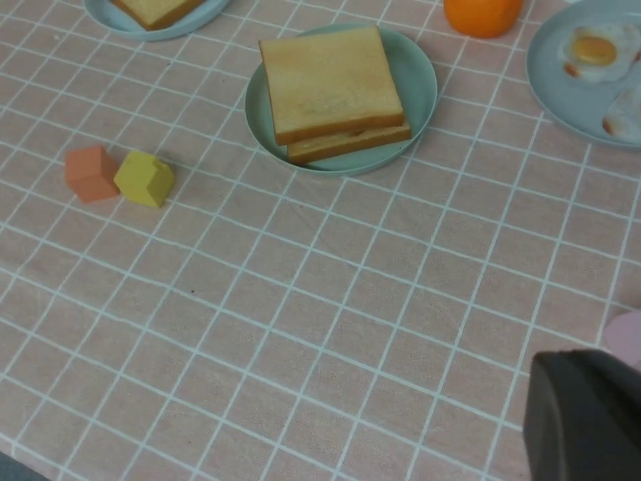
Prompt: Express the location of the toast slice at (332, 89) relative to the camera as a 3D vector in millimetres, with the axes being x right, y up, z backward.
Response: (3, 147, -549)

